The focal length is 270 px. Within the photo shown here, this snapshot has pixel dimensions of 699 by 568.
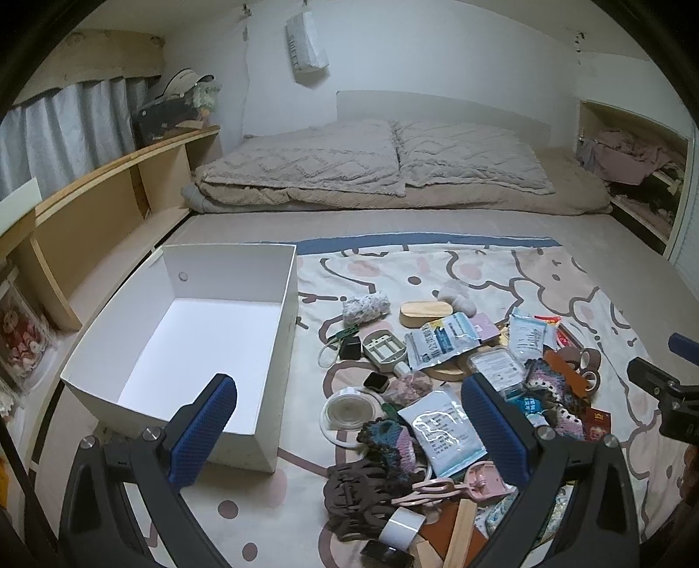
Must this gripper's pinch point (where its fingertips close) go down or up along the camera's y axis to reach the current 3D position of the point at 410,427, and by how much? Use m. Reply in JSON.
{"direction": "down", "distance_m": 0.104}

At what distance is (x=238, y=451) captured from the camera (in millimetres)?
199

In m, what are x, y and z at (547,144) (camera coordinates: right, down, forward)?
(0.878, -0.678, 0.777)

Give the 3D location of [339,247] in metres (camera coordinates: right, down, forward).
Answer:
(-0.019, -0.115, 0.594)

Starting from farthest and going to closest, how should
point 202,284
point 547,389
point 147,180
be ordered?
1. point 147,180
2. point 202,284
3. point 547,389

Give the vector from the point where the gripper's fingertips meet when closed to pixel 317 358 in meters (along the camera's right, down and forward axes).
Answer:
(-0.043, 0.051, 0.241)

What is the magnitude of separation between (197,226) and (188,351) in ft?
1.951

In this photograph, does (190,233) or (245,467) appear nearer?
(245,467)

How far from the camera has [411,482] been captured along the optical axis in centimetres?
20.4

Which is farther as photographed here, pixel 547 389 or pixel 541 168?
pixel 541 168

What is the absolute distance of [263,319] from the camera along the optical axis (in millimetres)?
423

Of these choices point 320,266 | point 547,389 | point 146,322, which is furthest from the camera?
point 320,266

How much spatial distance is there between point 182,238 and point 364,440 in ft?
2.607

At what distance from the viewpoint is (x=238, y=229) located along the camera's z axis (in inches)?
29.08

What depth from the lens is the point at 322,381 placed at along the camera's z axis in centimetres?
34.4

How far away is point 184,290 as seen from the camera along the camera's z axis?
0.432 meters

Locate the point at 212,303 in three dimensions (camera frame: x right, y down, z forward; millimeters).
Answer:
(-246, 8, 445)

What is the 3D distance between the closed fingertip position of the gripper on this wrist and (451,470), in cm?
18.2

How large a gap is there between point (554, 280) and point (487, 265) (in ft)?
0.518

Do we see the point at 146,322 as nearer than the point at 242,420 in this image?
No

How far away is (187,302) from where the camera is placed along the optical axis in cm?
43.7

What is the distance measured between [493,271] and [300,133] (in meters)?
0.932

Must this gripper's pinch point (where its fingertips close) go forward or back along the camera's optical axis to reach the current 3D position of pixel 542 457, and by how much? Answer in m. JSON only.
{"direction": "back", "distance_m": 0.081}

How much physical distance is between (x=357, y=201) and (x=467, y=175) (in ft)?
1.230

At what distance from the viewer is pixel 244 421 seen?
28.6 cm

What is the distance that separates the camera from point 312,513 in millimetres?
203

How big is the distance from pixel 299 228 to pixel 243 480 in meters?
0.624
